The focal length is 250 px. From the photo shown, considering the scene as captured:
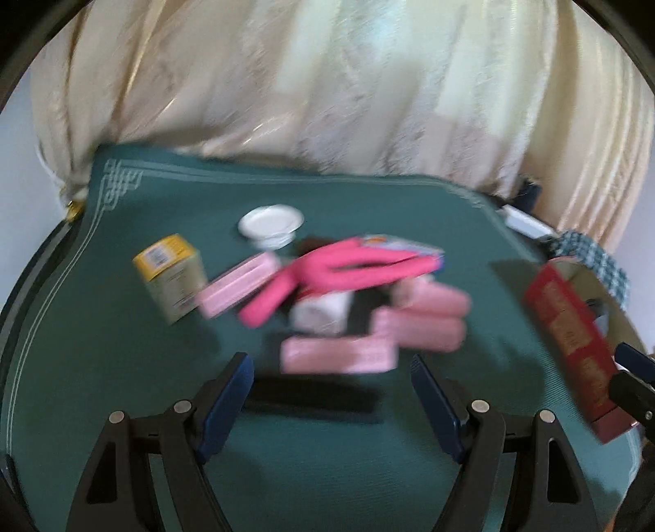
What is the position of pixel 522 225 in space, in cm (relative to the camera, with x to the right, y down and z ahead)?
(40.5, -13.0, 40.5)

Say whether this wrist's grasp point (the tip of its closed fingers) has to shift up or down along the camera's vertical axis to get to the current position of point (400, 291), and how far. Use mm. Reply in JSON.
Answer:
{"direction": "up", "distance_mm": 31}

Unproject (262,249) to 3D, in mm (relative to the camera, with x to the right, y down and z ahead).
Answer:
(-73, -40, 263)

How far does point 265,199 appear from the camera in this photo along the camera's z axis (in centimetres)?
34.6

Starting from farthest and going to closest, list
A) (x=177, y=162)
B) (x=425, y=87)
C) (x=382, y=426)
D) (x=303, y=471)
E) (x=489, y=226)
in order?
(x=489, y=226) > (x=177, y=162) > (x=425, y=87) > (x=382, y=426) > (x=303, y=471)

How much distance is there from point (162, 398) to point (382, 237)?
10.31 inches

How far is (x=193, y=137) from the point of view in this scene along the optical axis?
0.31 m

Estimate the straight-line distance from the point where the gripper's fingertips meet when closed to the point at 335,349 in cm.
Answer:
3.0

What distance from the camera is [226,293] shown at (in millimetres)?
185

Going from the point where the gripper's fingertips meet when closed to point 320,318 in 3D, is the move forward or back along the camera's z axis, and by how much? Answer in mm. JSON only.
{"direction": "forward", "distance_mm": 44}

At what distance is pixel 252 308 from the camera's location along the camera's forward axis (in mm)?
179

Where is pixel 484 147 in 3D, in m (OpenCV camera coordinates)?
(0.360, -0.327, 0.442)

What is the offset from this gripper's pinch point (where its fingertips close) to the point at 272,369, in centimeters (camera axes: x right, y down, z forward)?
(-4.1, 2.4, 4.0)

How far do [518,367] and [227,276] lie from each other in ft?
0.91

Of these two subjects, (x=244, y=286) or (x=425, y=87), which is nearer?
(x=244, y=286)

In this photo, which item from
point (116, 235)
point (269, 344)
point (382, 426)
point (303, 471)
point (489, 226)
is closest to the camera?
point (303, 471)

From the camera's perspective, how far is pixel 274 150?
14.11 inches

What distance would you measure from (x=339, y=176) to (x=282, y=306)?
1.030 ft

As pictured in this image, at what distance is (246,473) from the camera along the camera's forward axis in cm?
11.6

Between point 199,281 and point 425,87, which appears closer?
point 199,281

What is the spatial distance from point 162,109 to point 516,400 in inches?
22.02

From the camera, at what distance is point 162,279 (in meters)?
0.15

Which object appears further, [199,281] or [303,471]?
[199,281]

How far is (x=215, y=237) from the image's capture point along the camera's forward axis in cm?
27.2

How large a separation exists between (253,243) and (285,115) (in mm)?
230

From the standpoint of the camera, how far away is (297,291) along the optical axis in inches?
7.56

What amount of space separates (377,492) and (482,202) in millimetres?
531
